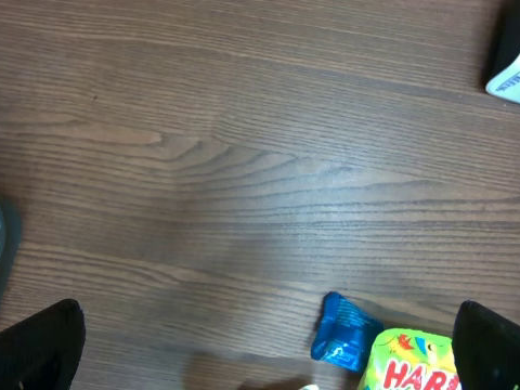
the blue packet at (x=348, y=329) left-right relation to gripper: Right
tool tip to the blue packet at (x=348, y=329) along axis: 16 centimetres
